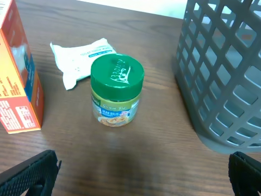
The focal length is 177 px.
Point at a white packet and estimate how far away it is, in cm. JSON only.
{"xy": [79, 54], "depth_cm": 29.5}
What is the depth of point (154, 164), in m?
0.228
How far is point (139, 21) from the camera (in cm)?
50.6
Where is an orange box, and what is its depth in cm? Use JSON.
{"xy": [6, 77], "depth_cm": 16.5}
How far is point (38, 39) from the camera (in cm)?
36.9
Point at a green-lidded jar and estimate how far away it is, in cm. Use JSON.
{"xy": [116, 90], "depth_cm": 19.9}
